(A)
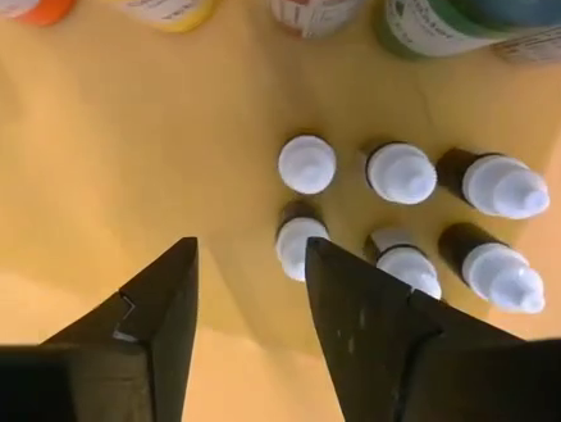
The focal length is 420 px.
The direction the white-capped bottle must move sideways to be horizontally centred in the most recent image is left.
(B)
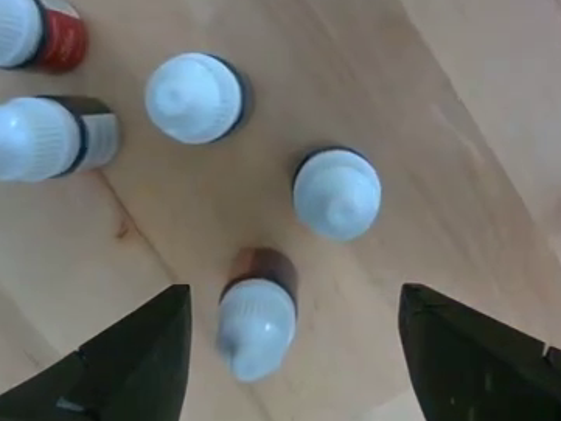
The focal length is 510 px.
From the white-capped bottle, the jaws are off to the right as seen in the photo.
